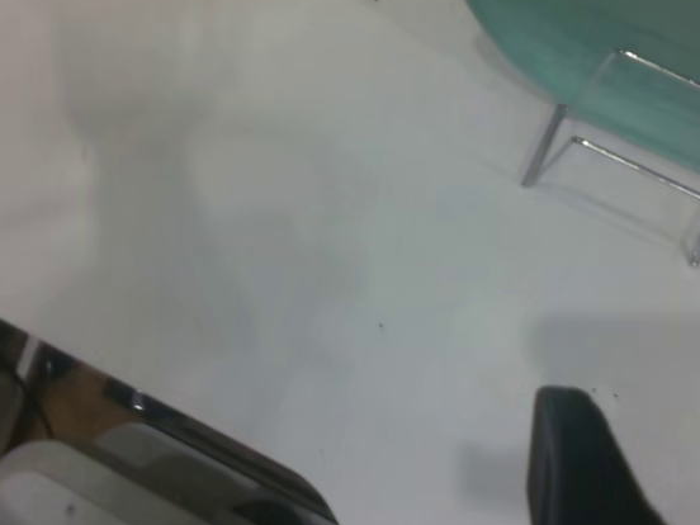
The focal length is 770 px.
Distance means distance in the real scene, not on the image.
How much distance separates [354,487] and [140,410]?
3.178 feet

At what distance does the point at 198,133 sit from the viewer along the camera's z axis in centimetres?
41.8

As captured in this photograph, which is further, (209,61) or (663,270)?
(209,61)

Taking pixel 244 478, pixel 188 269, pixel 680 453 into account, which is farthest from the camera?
pixel 244 478

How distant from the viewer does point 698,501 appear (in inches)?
13.87

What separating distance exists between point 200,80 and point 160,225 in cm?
8.2

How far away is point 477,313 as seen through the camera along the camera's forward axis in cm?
38.0

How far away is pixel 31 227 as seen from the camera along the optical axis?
1.417 feet

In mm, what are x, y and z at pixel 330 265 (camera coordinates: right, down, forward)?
(-10, 2, 397)

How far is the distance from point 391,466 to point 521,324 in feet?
0.310

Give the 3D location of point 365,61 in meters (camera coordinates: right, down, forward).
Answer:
(0.008, -0.106, 0.404)

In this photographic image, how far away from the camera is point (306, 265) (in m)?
0.399

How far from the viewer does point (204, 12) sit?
0.425 meters

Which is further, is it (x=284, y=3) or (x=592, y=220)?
(x=284, y=3)

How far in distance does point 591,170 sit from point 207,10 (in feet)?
0.730

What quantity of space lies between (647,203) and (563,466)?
298 mm

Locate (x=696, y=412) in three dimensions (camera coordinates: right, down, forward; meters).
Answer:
(0.158, 0.069, 0.356)

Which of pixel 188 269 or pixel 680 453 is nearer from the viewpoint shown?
pixel 680 453

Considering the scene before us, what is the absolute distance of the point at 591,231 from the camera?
0.373 meters

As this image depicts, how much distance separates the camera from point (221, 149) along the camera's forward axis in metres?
0.415

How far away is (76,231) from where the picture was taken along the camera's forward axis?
427mm

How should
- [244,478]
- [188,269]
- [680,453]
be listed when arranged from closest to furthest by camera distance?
[680,453], [188,269], [244,478]

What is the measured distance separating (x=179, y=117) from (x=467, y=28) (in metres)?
0.161
